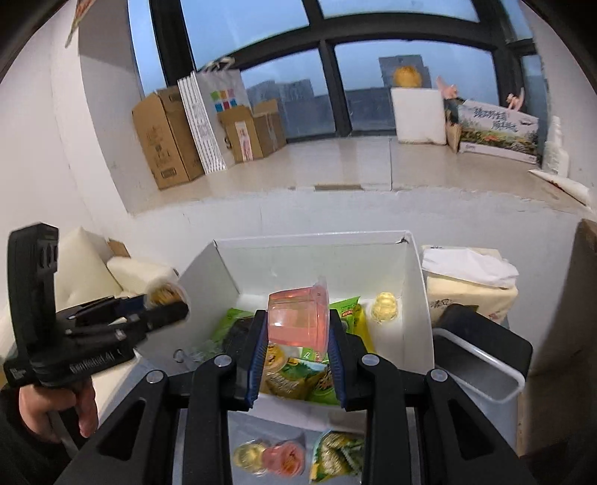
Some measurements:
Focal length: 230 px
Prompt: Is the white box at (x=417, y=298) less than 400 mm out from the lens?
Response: Yes.

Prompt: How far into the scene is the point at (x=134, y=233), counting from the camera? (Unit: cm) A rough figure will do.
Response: Around 78 cm.

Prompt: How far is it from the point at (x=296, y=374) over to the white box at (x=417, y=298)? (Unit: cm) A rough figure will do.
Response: Around 15 cm.

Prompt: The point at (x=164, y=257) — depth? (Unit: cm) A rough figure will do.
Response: Around 78 cm.

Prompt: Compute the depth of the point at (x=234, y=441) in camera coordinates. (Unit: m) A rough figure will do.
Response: Around 0.20 m.

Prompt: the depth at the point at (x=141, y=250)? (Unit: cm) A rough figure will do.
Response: Around 84 cm.

